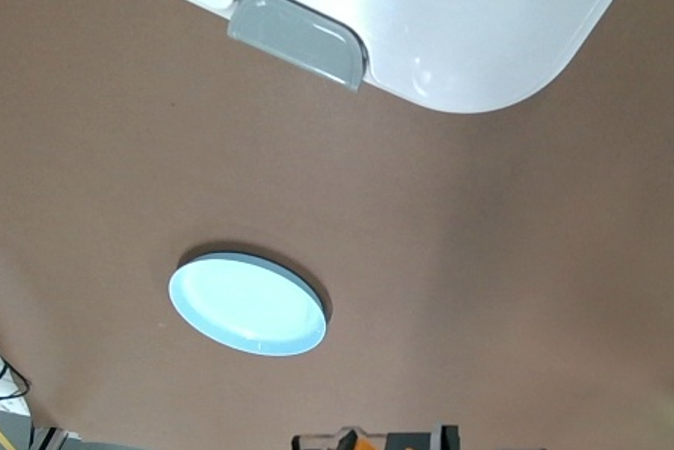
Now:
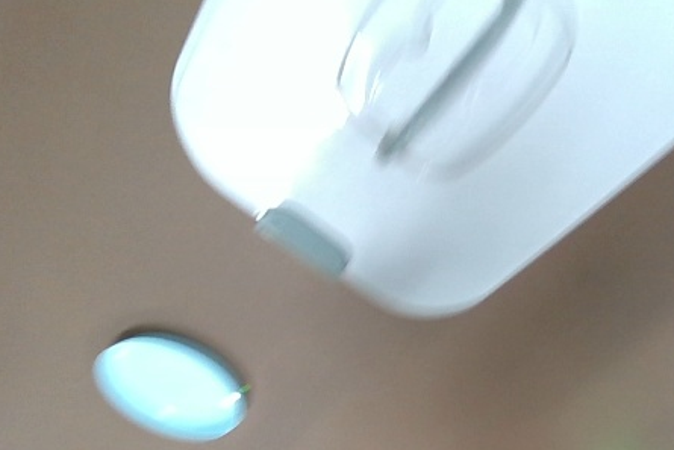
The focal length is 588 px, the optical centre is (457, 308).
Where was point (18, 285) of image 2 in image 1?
[68, 227]
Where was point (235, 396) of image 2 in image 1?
[311, 299]
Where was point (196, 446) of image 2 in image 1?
[295, 361]
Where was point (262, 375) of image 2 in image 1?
[335, 269]
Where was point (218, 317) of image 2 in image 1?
[269, 213]
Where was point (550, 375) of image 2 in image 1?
[671, 193]
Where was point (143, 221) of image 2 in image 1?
[151, 116]
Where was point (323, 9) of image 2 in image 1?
out of view
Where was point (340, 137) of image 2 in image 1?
out of view
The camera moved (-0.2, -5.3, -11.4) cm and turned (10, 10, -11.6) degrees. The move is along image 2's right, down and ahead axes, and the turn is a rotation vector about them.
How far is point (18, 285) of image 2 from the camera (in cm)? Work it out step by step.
Match in image 1: (68, 227)
Lens distortion: small
Without the rotation = (68, 227) rotated by (-10, -10, 11.6) degrees = (-70, 229)
Shift in x = -70 − 18 = -88 px
Pixels from centre = -70 − 457 = -527 px
Depth = (focal length × move right − pixels from centre × move ahead) ÷ shift = (588 × (-0.2) − (-527) × (-11.4)) ÷ (-88) = (-117.6 − 6007.8) ÷ (-88) = -6125.4 ÷ (-88) = 69.6 cm
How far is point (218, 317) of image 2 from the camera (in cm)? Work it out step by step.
Match in image 1: (269, 213)
Lens distortion: small
Without the rotation = (269, 213) rotated by (-10, -10, 11.6) degrees = (168, 265)
Shift in y = 265 − 317 = -52 px
Pixels from centre = 265 − 308 = -43 px
Depth = (focal length × move down − pixels from centre × move ahead) ÷ shift = (588 × (-5.3) − (-43) × (-11.4)) ÷ (-52) = (-3116.4 − 490.2) ÷ (-52) = -3606.6 ÷ (-52) = 69.4 cm
